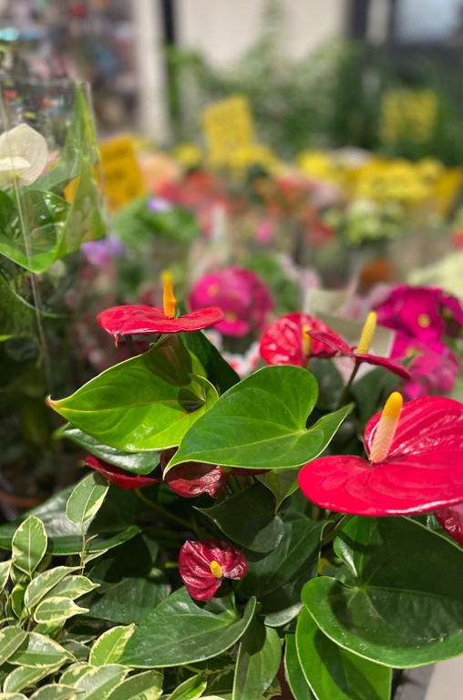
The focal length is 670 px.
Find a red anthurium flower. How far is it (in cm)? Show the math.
Position in the image: (157, 317)
Edge pixels: (97, 321), (222, 313)
Apparent span = √((222 − 97)² + (321 − 313)²) = 125 px
Physical span ≈ 9.4 cm
Depth = focal length × physical span ÷ apparent span = 670 × 9.4 ÷ 125 = 50.4 cm
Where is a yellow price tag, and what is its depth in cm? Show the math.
Position in the image: (120, 171)
Edge pixels: (118, 138), (123, 203)
Apparent span = √((123 − 118)² + (203 − 138)²) = 65 px
Physical span ≈ 10.5 cm
Depth = focal length × physical span ÷ apparent span = 670 × 10.5 ÷ 65 = 108.2 cm
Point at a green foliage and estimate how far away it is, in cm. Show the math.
Position in the image: (262, 424)
Edge pixels: (171, 460), (350, 407)
Apparent span = √((350 − 171)² + (460 − 407)²) = 187 px
Physical span ≈ 13.5 cm
Depth = focal length × physical span ÷ apparent span = 670 × 13.5 ÷ 187 = 48.4 cm
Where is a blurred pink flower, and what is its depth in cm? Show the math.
Position in the image: (234, 300)
Edge pixels: (199, 281), (266, 316)
Apparent span = √((266 − 199)² + (316 − 281)²) = 76 px
Physical span ≈ 10.4 cm
Depth = focal length × physical span ÷ apparent span = 670 × 10.4 ÷ 76 = 91.7 cm
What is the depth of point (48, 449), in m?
0.83
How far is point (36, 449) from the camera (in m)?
0.84
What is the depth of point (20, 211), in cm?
61.1
